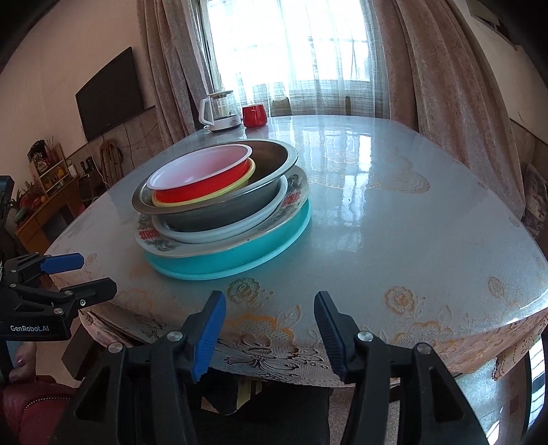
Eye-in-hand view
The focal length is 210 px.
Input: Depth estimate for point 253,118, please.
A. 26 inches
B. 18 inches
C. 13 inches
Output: A.
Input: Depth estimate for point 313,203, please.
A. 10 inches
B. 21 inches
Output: A.
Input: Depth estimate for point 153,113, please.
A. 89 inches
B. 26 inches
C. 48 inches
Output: C.
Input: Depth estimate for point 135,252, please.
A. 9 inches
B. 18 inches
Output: A.
